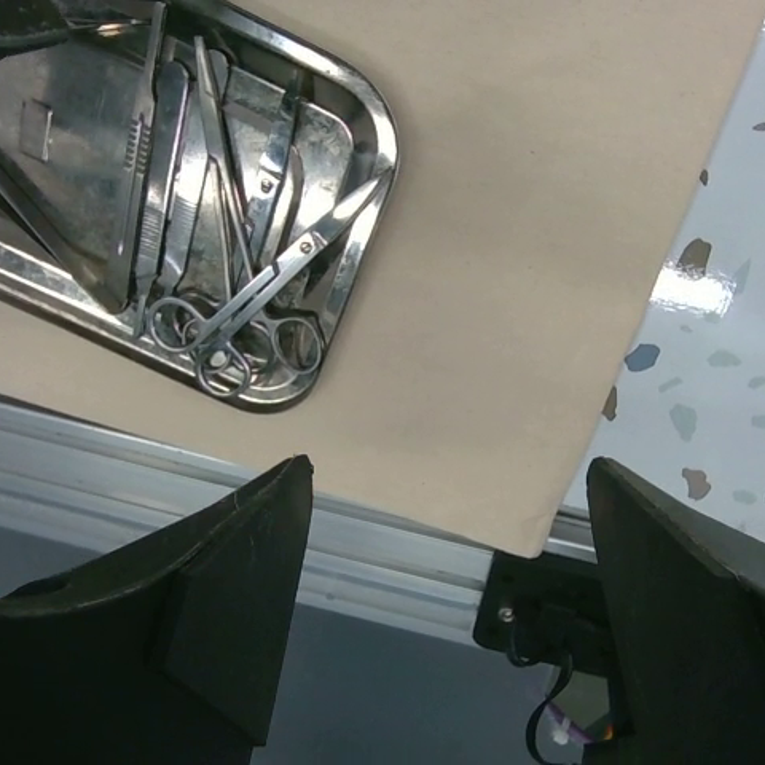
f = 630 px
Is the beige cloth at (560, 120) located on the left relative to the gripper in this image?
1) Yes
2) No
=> 2)
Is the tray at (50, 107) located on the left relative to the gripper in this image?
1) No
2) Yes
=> 2)
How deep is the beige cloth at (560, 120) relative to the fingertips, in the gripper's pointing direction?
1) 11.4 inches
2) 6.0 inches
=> 2)
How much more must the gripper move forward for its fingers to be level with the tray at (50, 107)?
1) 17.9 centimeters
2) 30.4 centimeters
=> 1)
